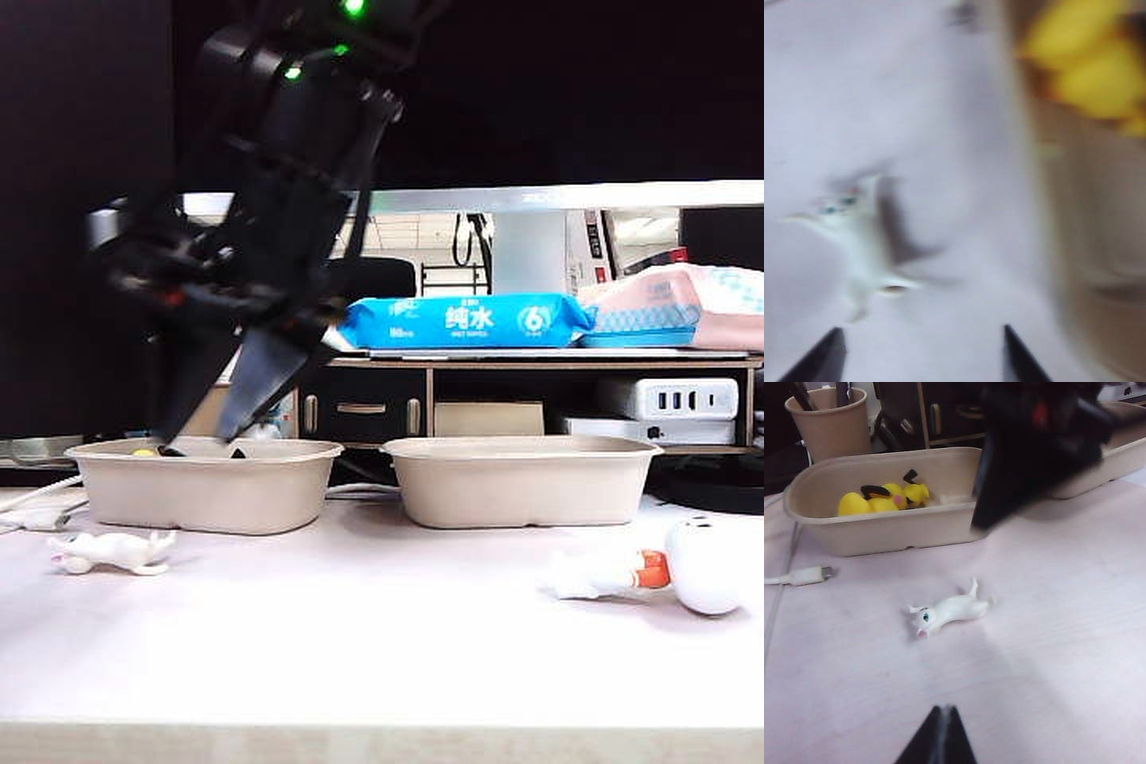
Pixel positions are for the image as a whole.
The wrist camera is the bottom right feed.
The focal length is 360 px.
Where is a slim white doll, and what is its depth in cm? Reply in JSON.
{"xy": [949, 609], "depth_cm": 26.0}
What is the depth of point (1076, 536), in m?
0.33
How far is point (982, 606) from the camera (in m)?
0.26
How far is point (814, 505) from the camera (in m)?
0.33
